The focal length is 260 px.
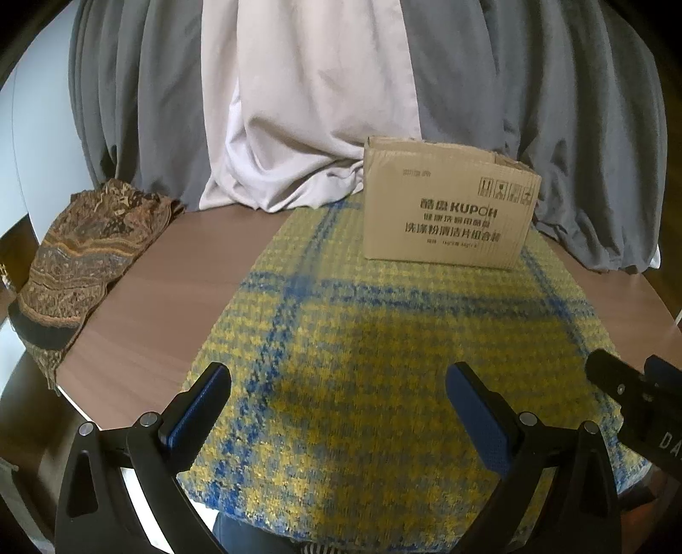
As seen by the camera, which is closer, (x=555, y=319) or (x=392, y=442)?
(x=392, y=442)

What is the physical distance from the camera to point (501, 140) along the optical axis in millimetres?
405

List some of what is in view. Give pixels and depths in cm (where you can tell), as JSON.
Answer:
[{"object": "patterned cloth", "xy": [85, 256]}, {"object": "cardboard box", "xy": [448, 213], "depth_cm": 29.6}]

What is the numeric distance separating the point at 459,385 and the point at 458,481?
0.12 metres

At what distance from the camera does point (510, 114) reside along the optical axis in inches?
14.74

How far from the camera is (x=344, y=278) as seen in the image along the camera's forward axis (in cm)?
33.1

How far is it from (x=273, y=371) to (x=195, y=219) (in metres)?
0.49

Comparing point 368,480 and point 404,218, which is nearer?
point 368,480

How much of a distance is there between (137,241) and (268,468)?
1.841 ft

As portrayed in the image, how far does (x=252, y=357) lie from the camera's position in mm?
240

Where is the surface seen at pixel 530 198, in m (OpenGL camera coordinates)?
(0.249, 0.117, -0.258)

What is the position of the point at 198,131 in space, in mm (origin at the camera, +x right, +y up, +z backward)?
(-372, 422, -535)

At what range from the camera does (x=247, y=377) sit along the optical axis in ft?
0.73

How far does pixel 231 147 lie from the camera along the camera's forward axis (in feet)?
1.38

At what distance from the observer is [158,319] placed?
289mm

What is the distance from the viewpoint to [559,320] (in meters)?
0.25

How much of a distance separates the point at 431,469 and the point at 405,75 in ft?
2.16

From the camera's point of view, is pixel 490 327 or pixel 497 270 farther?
pixel 497 270
